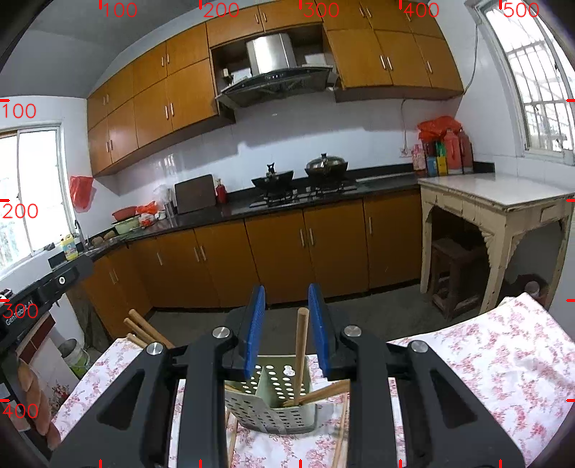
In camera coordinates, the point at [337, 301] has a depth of 1.54 meters.
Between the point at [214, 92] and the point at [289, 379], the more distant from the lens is the point at [214, 92].
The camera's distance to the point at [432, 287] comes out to 1.20 meters.
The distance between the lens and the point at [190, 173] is 1.93 meters.
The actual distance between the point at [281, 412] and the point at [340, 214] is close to 1.23 meters.
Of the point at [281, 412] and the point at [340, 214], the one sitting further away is the point at [340, 214].
